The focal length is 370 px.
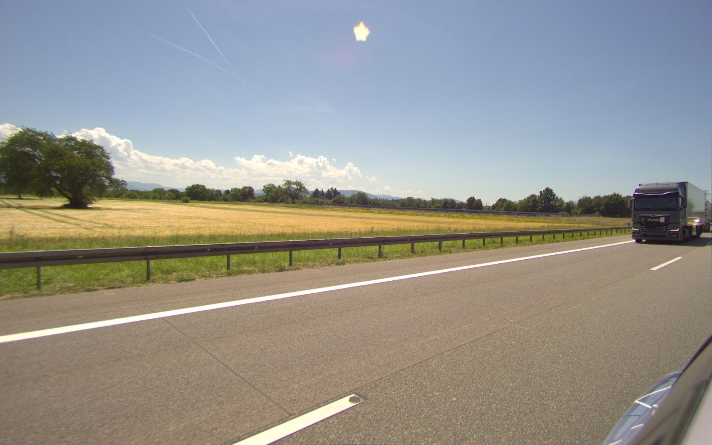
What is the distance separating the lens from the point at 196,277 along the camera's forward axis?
860cm

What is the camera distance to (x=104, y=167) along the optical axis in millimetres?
65804

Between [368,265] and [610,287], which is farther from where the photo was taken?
[368,265]

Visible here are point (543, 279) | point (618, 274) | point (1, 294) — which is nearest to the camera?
point (1, 294)

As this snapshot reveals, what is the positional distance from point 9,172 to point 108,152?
46.5 ft

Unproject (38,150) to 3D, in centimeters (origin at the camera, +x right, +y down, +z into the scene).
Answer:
(-4723, -990, 5565)

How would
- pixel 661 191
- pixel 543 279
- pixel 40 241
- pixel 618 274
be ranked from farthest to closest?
pixel 661 191
pixel 40 241
pixel 618 274
pixel 543 279

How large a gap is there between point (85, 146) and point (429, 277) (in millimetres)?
72970

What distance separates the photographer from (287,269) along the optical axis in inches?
400

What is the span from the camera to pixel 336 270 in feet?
33.2

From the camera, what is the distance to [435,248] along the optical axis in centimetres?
1706

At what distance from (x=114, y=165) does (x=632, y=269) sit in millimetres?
76048

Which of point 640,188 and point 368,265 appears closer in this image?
point 368,265

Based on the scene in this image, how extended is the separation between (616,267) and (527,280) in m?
4.48

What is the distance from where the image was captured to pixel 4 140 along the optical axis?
59842 millimetres

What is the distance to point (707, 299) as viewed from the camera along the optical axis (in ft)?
22.1

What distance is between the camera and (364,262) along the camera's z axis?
11.7 metres

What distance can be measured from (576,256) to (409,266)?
7575 mm

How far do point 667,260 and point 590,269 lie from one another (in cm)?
464

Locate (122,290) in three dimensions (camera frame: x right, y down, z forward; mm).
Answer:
(-4505, 1363, 7259)

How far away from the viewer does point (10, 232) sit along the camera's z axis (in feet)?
52.3

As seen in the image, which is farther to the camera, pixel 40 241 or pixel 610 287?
pixel 40 241

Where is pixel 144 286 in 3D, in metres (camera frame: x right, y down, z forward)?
(-4.24, 1.35, 7.55)
